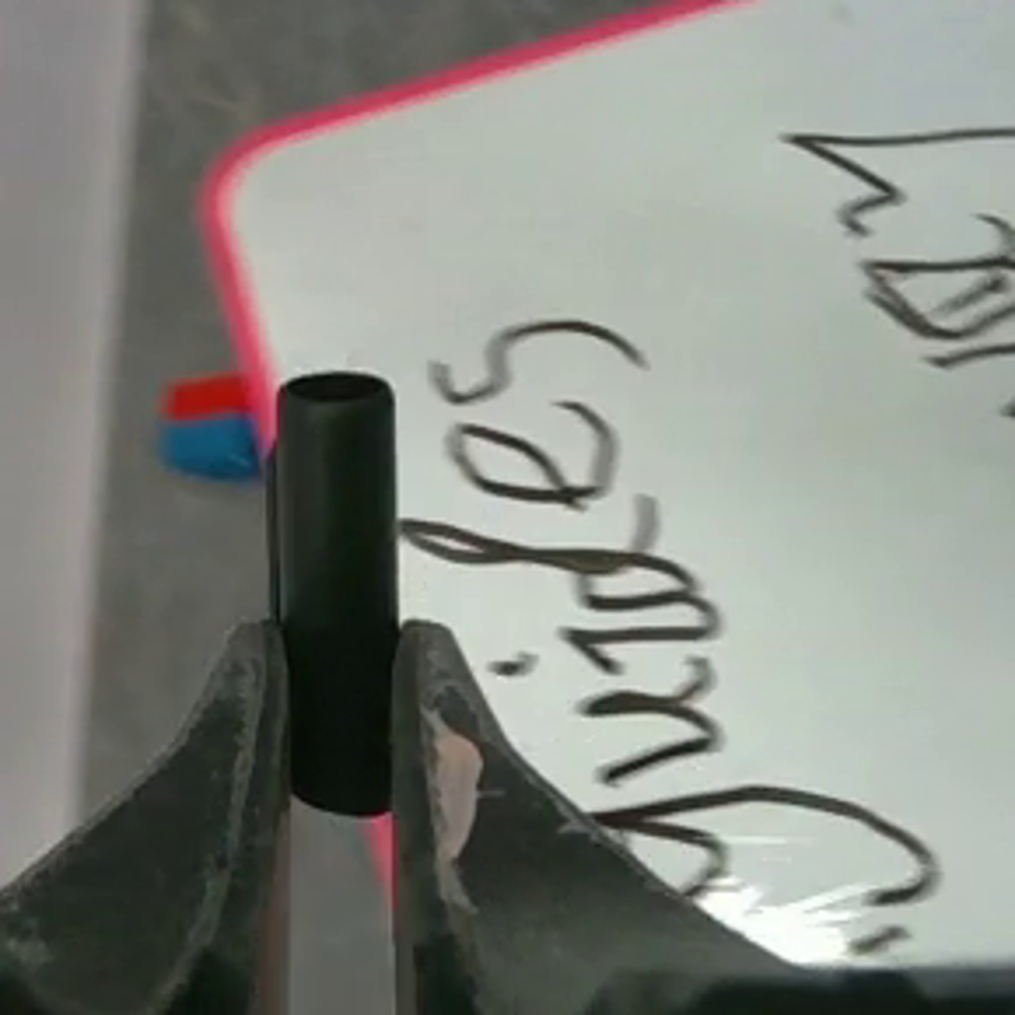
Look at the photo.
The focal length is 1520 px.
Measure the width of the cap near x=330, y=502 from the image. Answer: Approx. 1.1 cm
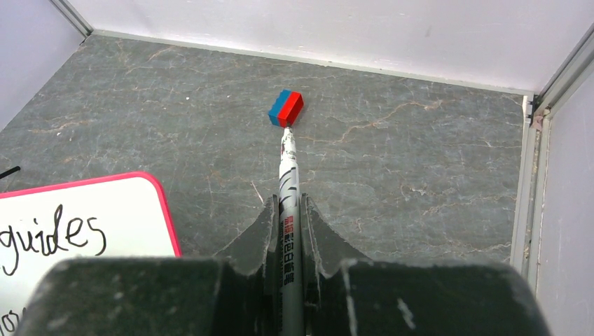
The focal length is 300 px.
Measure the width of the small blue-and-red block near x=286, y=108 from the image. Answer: Approx. 4.8 cm
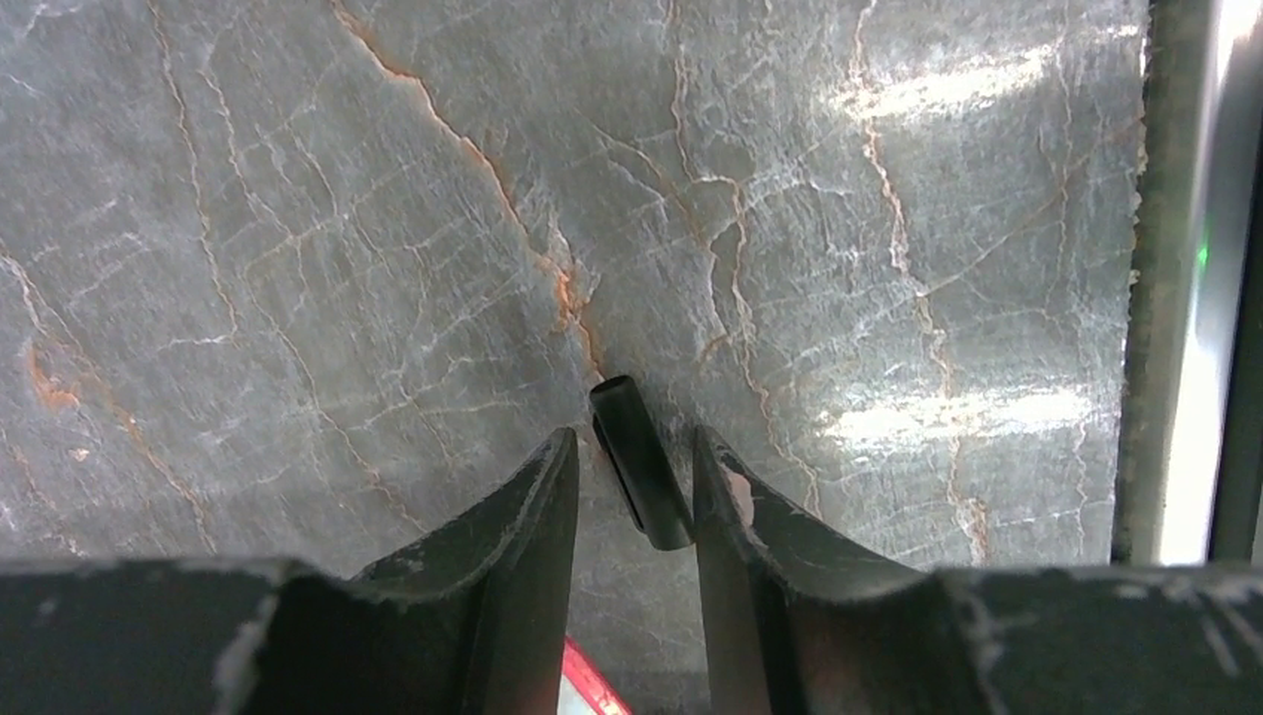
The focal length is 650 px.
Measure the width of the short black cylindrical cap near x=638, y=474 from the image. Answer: Approx. 1.2 cm
